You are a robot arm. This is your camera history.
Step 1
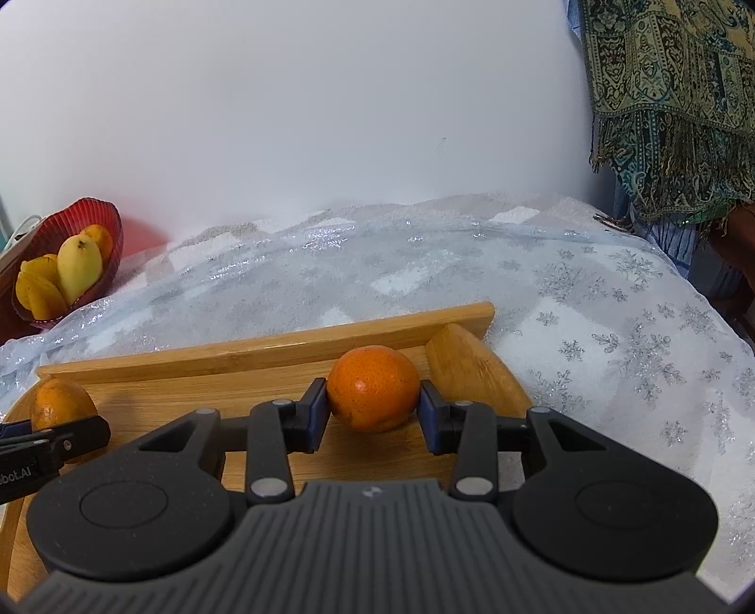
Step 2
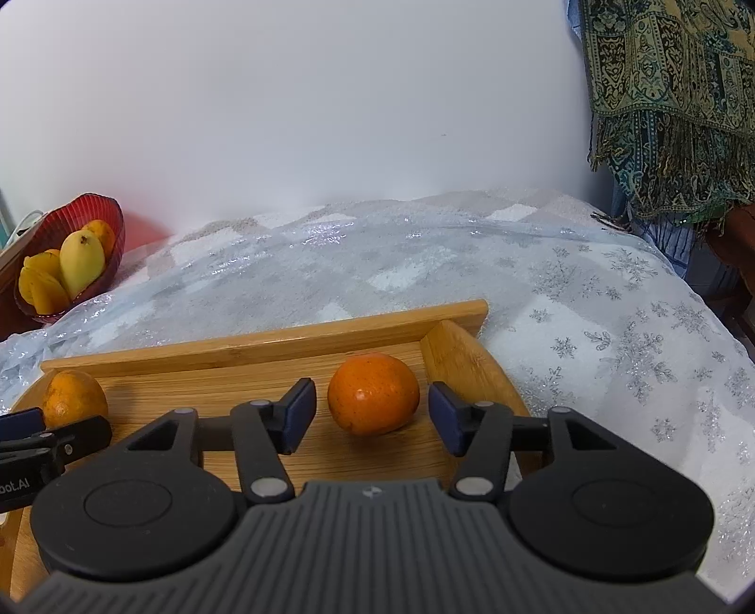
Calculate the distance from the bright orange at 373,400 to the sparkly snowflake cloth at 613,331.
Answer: Around 193 millimeters.
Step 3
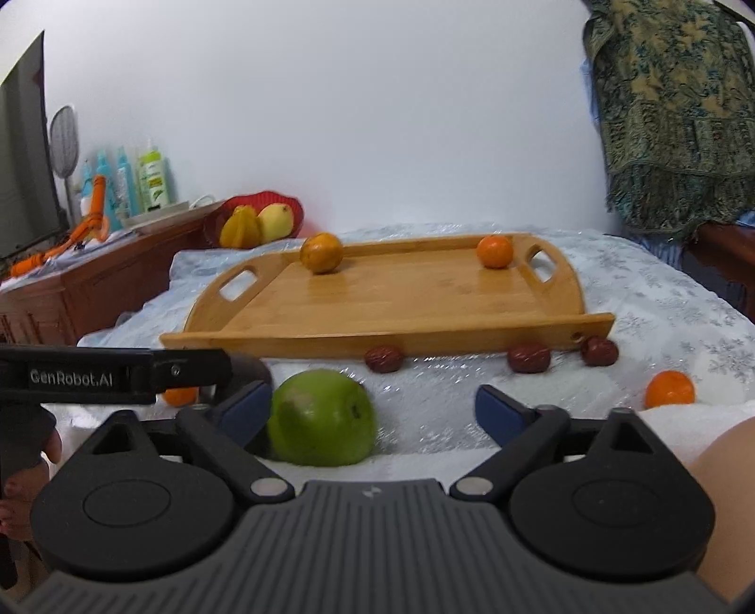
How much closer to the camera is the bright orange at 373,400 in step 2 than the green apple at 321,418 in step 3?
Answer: 35 millimeters.
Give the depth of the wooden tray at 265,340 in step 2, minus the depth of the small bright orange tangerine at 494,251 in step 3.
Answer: -161 millimeters.
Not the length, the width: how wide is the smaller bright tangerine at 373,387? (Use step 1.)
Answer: Around 35 millimeters.
